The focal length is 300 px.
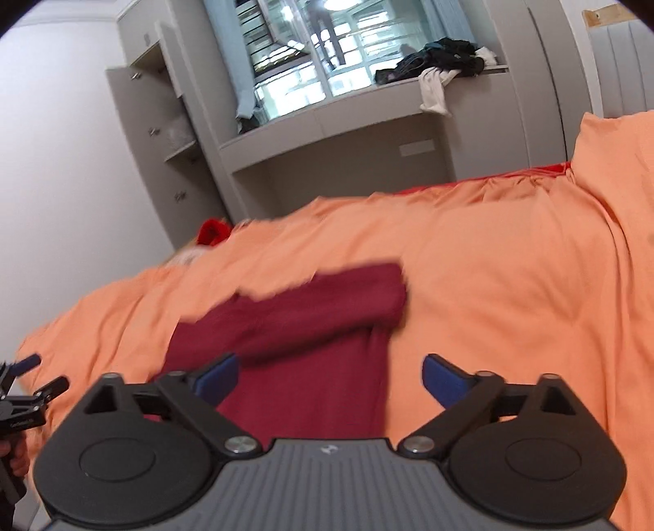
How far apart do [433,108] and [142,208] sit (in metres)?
1.966

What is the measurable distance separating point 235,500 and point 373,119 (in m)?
1.795

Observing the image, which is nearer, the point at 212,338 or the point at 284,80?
the point at 212,338

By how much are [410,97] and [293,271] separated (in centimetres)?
139.5

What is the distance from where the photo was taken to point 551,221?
348 mm

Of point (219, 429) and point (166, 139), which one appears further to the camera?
point (166, 139)

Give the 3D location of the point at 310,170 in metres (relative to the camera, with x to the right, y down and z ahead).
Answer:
(-0.154, -0.896, 2.284)

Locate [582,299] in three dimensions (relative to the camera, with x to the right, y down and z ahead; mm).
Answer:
(284, 17, 253)

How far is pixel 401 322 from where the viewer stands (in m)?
0.337

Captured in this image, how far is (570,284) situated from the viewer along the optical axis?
0.873 ft

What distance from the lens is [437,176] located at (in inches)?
82.93

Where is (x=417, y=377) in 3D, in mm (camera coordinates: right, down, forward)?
(76, 81, 247)

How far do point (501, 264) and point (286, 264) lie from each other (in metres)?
0.421

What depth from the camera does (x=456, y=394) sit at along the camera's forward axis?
0.317 ft

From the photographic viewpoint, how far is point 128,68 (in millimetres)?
1512

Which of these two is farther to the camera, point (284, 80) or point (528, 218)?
point (284, 80)

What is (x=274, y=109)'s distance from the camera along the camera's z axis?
2.304 meters

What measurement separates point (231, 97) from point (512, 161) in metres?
2.016

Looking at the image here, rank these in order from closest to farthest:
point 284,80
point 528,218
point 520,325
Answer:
point 520,325, point 528,218, point 284,80

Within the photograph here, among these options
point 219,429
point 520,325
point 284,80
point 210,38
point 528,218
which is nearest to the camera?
point 219,429

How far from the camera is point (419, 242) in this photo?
1.690ft

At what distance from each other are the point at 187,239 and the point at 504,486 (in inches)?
96.99

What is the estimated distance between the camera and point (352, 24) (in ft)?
6.643
